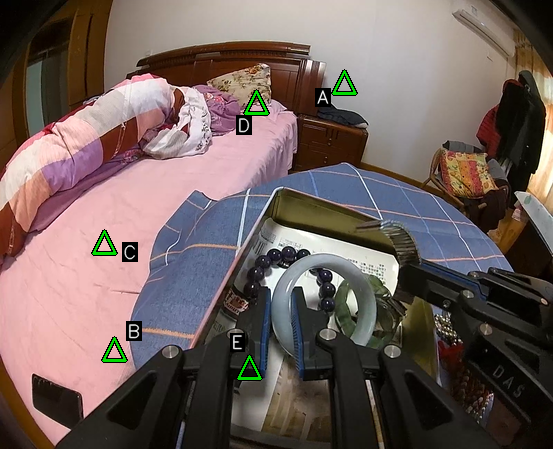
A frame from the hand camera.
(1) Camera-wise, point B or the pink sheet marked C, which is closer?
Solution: Point B
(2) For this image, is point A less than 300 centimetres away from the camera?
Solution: Yes
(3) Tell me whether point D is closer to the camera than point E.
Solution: No
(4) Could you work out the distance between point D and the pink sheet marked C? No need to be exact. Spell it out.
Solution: One hundred thirty-two centimetres
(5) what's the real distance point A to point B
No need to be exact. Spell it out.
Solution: Two hundred eight centimetres
